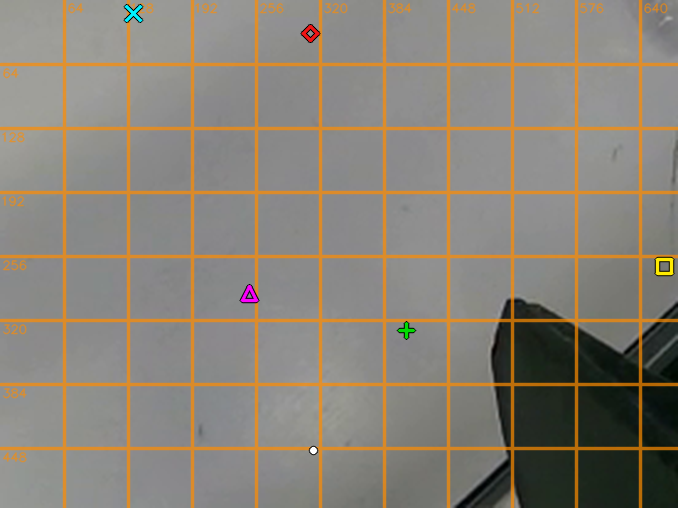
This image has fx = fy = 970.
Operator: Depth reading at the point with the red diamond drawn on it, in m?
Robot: The point with the red diamond drawn on it is at a depth of 0.454 m.
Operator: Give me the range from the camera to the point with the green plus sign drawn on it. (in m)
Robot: The camera is separated from the point with the green plus sign drawn on it by 0.473 m.
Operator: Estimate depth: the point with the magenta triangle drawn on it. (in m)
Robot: The point with the magenta triangle drawn on it has a depth from the camera of 0.436 m.
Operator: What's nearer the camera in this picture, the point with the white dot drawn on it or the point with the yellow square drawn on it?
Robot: In the depth comparison of the point with the white dot drawn on it and the point with the yellow square drawn on it, the closer one is the point with the white dot drawn on it.
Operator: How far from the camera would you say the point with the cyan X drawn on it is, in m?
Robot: The picture puts the point with the cyan X drawn on it at a depth of 0.414 m.
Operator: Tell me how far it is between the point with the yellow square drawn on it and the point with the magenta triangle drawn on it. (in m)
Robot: distance from the point with the yellow square drawn on it to the point with the magenta triangle drawn on it is roughly 0.250 m
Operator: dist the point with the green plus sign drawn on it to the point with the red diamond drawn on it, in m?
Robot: Measured in 3D, the distance from the point with the green plus sign drawn on it to the point with the red diamond drawn on it is 0.150 m.
